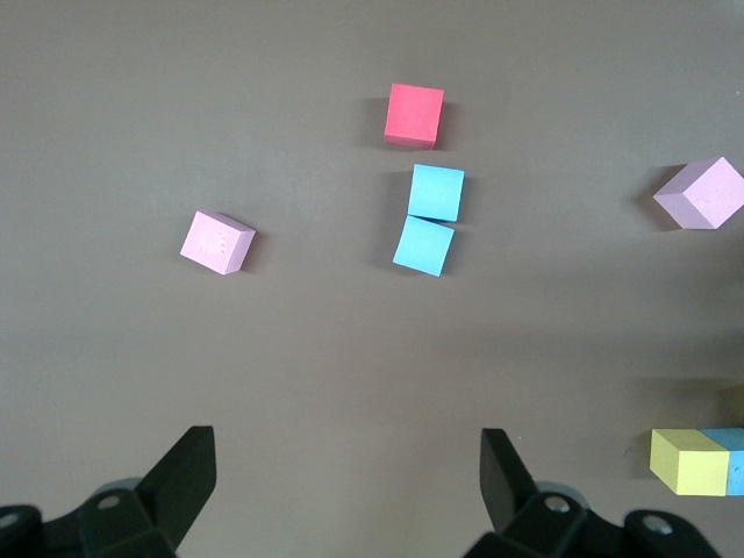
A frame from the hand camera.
Determine the displacement, expressed in the gripper frame, that brings the fingertips to the light blue block at <424, 241>.
A) right 0.069 meters, down 0.080 meters and forward 0.393 meters B) right 0.069 meters, up 0.080 meters and forward 0.393 meters C) left 0.069 meters, down 0.080 meters and forward 0.393 meters D) left 0.069 meters, up 0.080 meters and forward 0.393 meters
B)
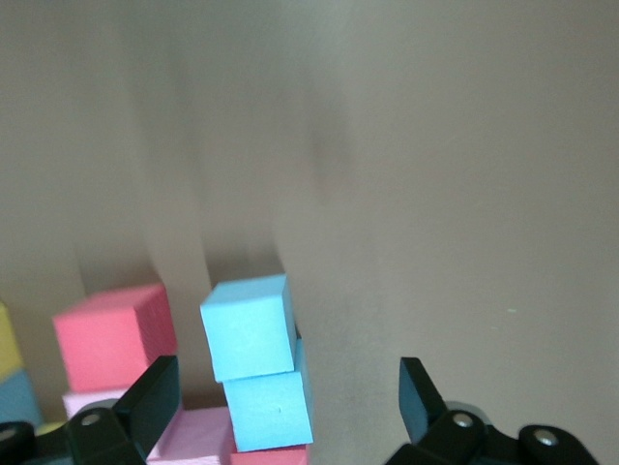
Determine the displacement, expressed in the gripper frame, that brings the fingertips to the light blue block at <17, 401>.
A) right 0.253 meters, down 0.099 meters and forward 0.159 meters B) left 0.253 meters, down 0.099 meters and forward 0.159 meters C) left 0.253 meters, up 0.099 meters and forward 0.159 meters D) right 0.253 meters, up 0.099 meters and forward 0.159 meters
B)
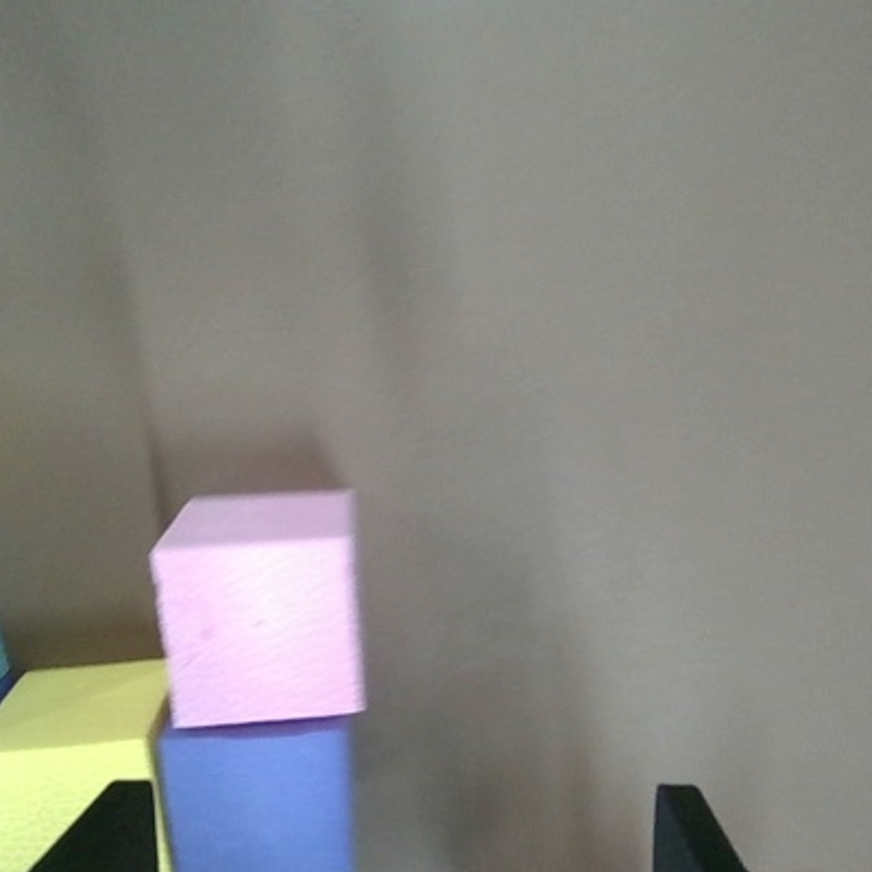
Determine the displacement, expressed in the gripper frame, that brings the fingertips to the pink block at <256, 570>.
A) right 0.050 meters, up 0.037 meters and forward 0.092 meters B) left 0.050 meters, down 0.037 meters and forward 0.092 meters C) right 0.050 meters, down 0.037 meters and forward 0.092 meters D) left 0.050 meters, up 0.037 meters and forward 0.092 meters
D)
